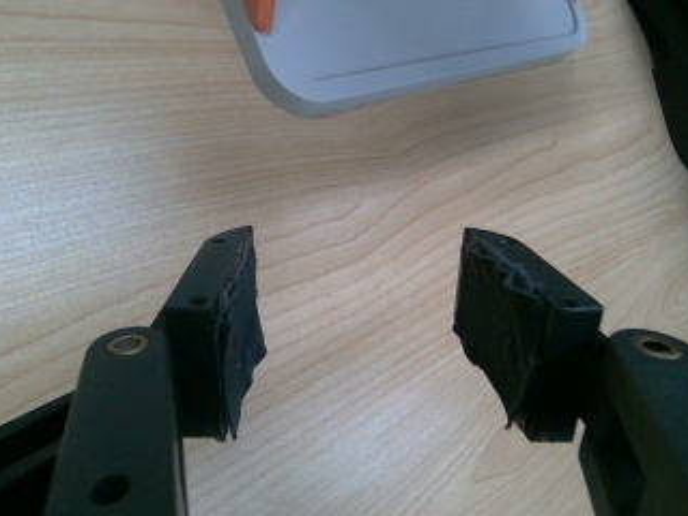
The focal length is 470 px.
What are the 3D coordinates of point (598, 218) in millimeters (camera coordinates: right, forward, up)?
(157, 298, 25)

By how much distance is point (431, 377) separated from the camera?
0.665 ft

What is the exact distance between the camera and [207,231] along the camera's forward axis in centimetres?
15.7

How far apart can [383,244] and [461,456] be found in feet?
0.324

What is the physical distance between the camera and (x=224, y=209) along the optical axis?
16.1cm

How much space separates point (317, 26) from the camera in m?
0.186

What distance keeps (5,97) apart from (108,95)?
0.029 meters

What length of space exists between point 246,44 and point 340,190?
66mm

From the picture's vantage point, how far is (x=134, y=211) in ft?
0.472

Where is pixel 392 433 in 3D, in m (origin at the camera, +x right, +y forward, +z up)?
(0.019, 0.187, -0.070)

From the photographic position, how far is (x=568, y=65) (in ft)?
1.009

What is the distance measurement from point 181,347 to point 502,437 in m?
0.191

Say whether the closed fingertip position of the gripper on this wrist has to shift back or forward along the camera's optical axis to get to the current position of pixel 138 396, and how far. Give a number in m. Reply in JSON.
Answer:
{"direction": "back", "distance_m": 0.053}

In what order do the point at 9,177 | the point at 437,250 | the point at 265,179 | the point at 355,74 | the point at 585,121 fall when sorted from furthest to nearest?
the point at 585,121 → the point at 437,250 → the point at 355,74 → the point at 265,179 → the point at 9,177

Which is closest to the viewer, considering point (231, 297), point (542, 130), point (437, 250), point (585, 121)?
point (231, 297)

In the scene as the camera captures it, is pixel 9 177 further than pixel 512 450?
No

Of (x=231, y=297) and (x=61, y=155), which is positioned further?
(x=61, y=155)

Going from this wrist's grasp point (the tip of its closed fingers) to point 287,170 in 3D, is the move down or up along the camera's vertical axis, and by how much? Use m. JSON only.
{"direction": "up", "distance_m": 0.035}

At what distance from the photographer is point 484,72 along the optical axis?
0.246 metres

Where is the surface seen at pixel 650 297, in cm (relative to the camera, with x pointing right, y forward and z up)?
(20.0, 31.9, -2.6)

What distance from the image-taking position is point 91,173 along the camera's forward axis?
138 millimetres

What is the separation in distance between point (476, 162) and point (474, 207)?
0.080ft

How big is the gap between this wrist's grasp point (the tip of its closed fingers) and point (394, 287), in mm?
90

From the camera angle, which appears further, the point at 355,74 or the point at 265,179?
the point at 355,74

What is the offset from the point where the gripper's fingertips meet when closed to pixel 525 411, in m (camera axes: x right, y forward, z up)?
(0.028, -0.034, -0.023)

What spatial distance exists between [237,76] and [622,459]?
0.163 meters

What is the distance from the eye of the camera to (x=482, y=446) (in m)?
0.214
